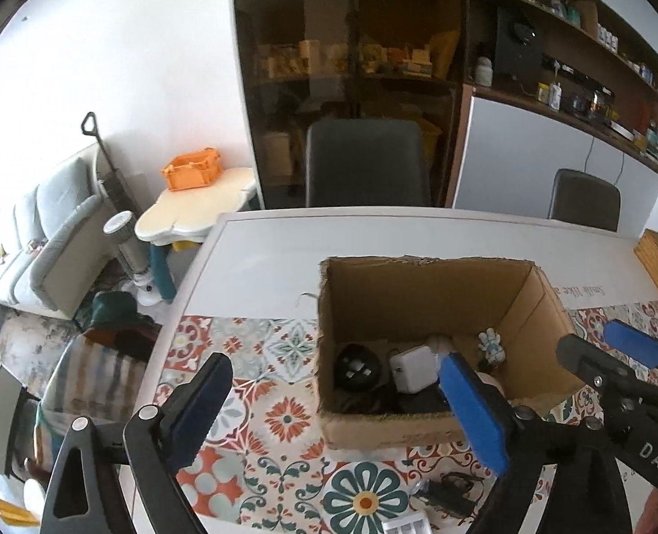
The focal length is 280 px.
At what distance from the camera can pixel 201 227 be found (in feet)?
3.44

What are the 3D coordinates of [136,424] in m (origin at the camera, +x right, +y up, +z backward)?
(-0.060, -0.048, -0.060)

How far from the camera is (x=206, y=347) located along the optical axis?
370 millimetres

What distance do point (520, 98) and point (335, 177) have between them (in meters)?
0.85

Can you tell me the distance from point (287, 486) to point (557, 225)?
812 millimetres

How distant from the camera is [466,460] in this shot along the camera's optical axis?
0.23 meters

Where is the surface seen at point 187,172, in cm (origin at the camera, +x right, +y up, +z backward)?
(-73.8, 49.8, -125.5)

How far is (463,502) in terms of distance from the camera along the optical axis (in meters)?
0.18

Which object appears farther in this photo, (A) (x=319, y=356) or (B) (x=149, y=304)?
(B) (x=149, y=304)

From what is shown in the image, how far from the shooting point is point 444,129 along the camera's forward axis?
1.03 meters

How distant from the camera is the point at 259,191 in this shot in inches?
47.47

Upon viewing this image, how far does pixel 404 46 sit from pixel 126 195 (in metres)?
1.71

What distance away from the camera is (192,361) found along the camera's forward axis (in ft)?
1.15

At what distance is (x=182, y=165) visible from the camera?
1.32 metres

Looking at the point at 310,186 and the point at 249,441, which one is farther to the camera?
the point at 310,186

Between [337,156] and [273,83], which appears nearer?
[337,156]

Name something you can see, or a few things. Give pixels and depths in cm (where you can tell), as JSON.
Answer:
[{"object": "white charger cube", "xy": [414, 368], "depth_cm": 26.8}, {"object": "striped seat", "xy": [91, 379]}, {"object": "open cardboard box", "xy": [371, 433], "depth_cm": 17.9}, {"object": "small figurine", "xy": [493, 345], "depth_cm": 30.3}]

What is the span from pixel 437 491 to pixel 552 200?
0.74 meters
